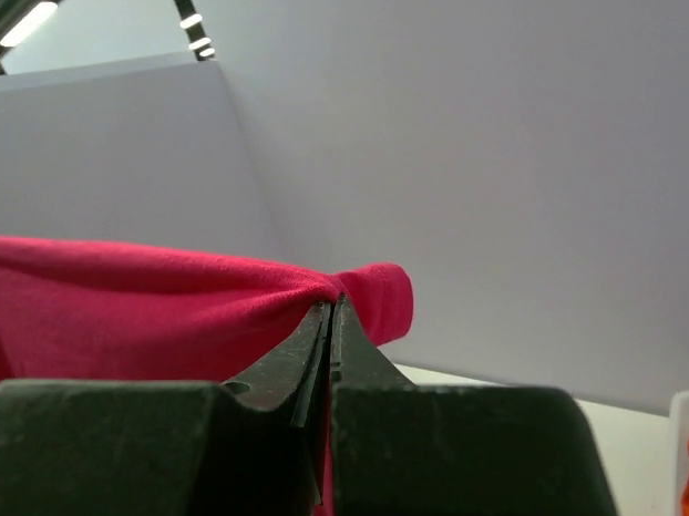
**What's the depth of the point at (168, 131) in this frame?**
40.4 inches or so.

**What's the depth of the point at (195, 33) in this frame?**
43.0 inches or so.

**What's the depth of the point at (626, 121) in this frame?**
25.3 inches or so.

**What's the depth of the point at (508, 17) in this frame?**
26.2 inches or so.

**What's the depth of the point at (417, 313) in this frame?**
42.1 inches or so.

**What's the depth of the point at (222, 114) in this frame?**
44.5 inches or so.

